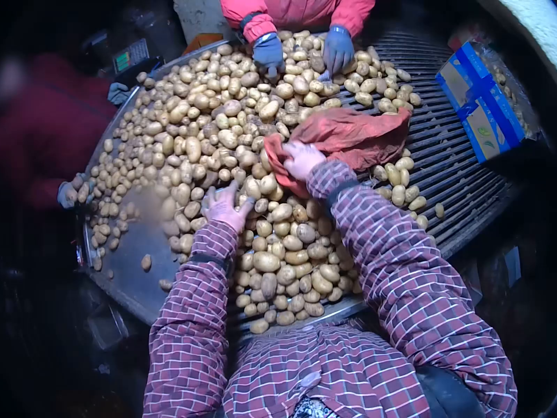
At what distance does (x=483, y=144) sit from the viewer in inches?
19.45

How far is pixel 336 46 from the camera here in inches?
18.76

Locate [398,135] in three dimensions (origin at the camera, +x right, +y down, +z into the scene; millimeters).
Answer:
(336, -207, 509)

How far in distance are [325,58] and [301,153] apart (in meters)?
0.36

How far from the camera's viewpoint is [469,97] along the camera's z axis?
0.47 meters

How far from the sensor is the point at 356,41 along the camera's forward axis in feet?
1.89

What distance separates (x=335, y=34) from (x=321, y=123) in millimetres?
304

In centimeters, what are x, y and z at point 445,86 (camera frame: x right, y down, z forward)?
(69.6, -52.3, 58.7)

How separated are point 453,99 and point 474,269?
2.820ft

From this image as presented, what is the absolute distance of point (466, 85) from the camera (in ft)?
1.53

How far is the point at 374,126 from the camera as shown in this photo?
464 mm

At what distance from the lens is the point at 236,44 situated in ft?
2.09

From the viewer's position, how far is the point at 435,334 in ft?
0.45

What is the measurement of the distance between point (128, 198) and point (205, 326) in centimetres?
53.2

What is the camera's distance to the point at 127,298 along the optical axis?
530 millimetres

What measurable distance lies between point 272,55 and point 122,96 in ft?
2.59

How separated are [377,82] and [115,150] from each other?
96.4 cm

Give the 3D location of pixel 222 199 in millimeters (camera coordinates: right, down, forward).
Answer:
(-132, -23, 495)
